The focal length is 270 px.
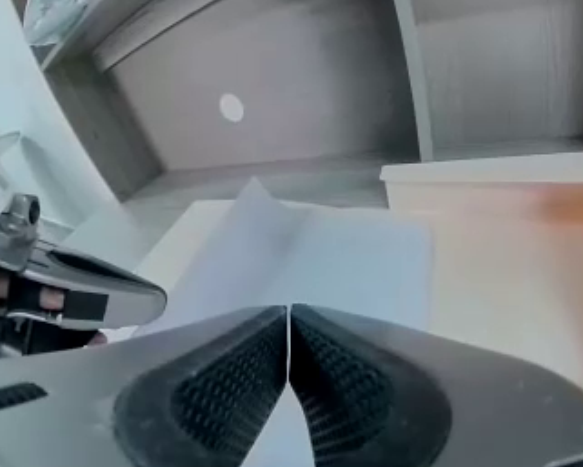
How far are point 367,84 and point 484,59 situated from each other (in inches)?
5.85

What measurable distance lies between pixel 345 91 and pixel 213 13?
231 mm

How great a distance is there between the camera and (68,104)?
425 millimetres

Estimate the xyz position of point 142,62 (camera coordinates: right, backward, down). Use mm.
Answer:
(-293, -419, -317)

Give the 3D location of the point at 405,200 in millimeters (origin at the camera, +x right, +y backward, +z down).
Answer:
(115, -263, -30)

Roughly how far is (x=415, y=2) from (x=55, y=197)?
1.918m

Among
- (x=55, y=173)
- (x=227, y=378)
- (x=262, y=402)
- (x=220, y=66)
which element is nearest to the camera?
(x=227, y=378)

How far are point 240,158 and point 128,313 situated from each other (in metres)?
0.383

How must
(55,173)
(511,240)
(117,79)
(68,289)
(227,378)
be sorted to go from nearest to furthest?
1. (227,378)
2. (68,289)
3. (511,240)
4. (117,79)
5. (55,173)

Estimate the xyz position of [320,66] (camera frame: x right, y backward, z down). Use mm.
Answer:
(40, -320, -222)

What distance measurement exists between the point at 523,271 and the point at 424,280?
8.0cm

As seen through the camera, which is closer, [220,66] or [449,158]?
[449,158]

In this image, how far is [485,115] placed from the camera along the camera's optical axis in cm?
28.3

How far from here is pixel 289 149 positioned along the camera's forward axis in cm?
44.3

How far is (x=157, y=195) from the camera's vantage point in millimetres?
534

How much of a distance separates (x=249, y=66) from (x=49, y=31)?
1.039 ft

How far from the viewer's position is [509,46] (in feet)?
0.698

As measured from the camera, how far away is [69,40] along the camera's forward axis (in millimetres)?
295

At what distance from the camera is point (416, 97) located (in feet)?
0.629

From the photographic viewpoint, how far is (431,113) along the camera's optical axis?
31.0 cm

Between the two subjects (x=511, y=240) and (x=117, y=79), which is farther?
(x=117, y=79)

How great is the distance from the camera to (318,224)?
0.990ft

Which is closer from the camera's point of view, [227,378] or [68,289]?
[227,378]
